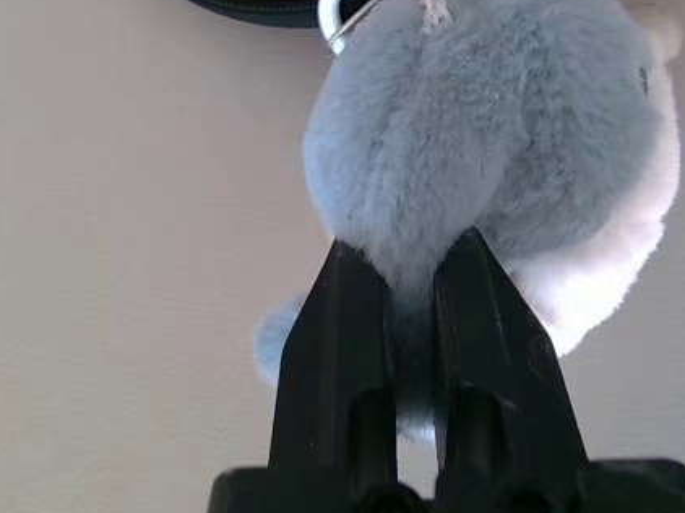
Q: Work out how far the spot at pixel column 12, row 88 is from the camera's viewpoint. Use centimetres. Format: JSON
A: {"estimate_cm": 20.3}
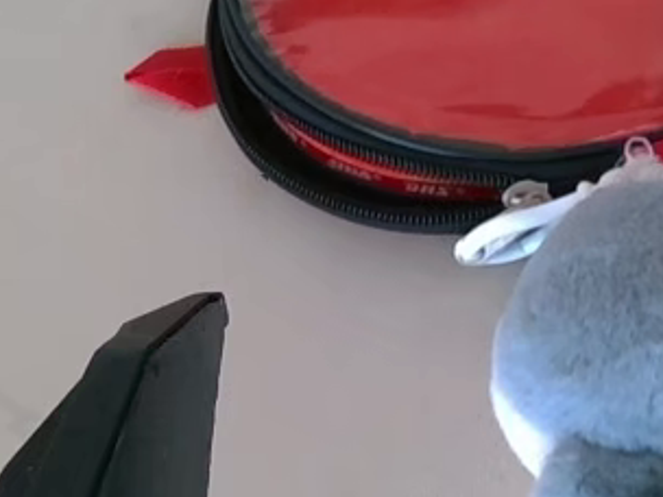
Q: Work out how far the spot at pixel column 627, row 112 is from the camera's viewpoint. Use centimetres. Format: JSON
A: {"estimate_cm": 24.2}
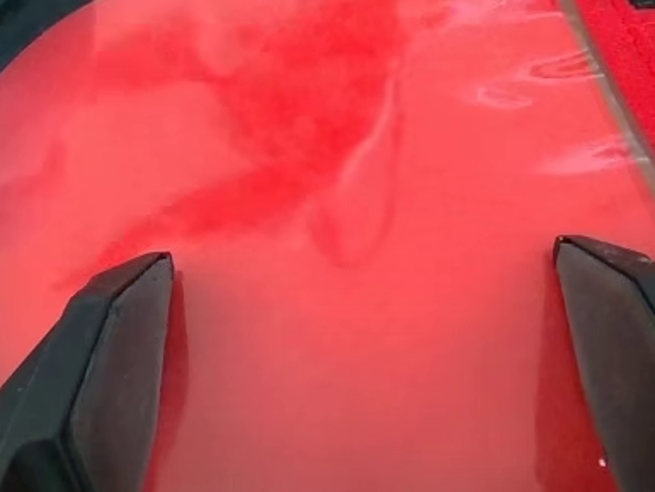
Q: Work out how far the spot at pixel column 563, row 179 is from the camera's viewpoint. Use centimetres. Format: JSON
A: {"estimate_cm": 13.5}
